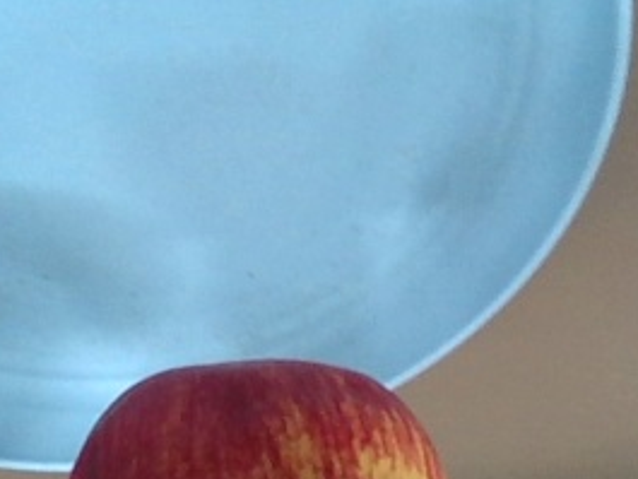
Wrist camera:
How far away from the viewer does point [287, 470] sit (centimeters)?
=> 14.4
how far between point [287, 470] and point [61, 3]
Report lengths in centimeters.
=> 9.8
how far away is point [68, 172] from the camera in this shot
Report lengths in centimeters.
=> 20.3
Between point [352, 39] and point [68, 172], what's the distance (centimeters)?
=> 6.8
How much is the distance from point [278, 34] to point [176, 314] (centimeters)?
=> 7.9
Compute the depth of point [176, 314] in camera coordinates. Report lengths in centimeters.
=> 23.4
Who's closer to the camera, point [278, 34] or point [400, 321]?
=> point [278, 34]
